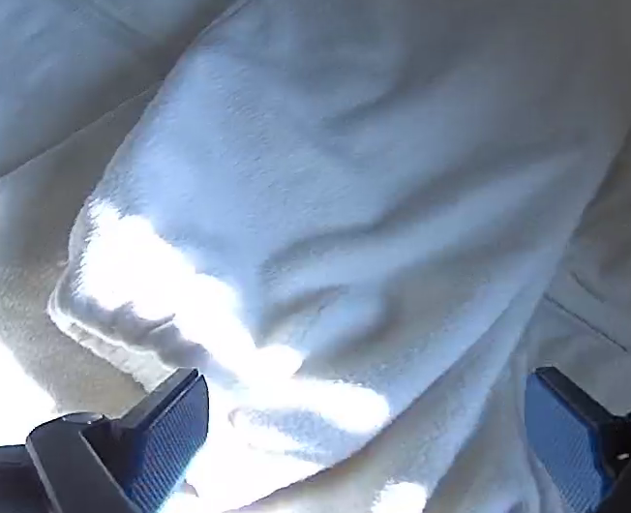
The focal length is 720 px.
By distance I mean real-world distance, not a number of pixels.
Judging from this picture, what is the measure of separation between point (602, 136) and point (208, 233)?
7.78 inches

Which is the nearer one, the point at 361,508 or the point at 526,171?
the point at 361,508

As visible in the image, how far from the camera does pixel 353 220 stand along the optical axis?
0.930 ft

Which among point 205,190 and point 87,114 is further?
point 87,114

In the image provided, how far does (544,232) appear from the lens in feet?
0.992

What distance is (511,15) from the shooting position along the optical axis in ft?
1.168

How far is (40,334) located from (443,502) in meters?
0.164

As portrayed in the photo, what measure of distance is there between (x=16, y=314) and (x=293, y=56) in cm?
16.9

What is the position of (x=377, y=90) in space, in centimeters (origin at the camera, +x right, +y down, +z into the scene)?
(2.8, -7.6, 32.7)

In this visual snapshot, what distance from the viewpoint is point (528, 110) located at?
32.8 centimetres

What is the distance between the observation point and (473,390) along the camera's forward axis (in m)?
0.265

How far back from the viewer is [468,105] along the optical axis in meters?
0.328

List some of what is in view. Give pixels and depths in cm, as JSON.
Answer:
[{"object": "white garment", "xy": [351, 120], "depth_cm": 31.3}]

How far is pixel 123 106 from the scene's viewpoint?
32.6 centimetres

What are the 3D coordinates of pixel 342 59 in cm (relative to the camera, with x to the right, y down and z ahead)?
(1.2, -9.3, 33.4)

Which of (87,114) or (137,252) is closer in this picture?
(137,252)

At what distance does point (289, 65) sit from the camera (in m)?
0.324

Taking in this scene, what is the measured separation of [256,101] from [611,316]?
17.7cm
